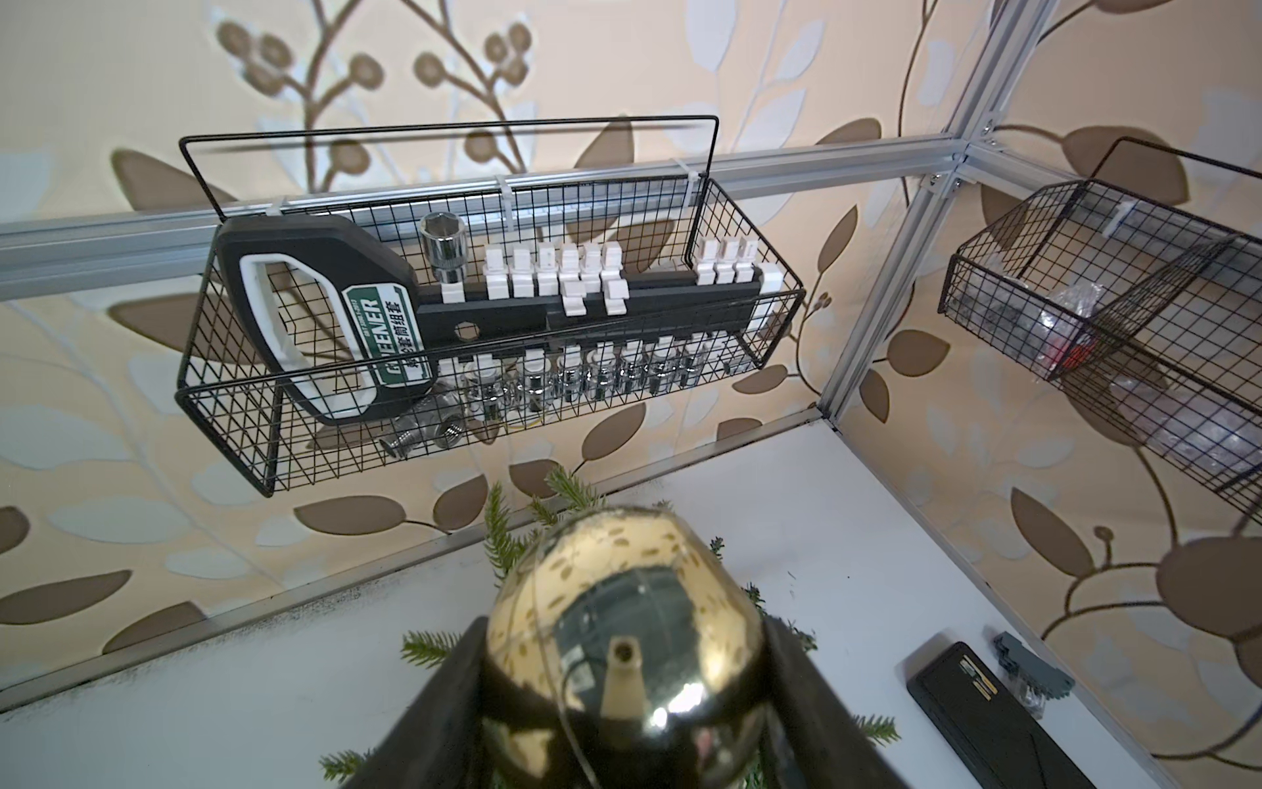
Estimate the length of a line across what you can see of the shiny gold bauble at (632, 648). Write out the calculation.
True span ≈ 4.8 cm
Edge pixels: (487, 648), (762, 648)
Span in the image = 762 - 487 = 275 px
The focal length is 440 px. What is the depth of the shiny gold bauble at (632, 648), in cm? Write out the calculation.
Depth = focal length × true span / span in the image = 440 × 4.8 / 275 = 7.7 cm
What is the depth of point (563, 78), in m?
0.335
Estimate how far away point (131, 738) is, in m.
0.437
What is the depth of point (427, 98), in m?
0.309
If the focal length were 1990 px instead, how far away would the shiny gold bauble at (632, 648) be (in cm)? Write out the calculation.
Depth = focal length × true span / span in the image = 1990 × 4.8 / 275 = 34.7 cm
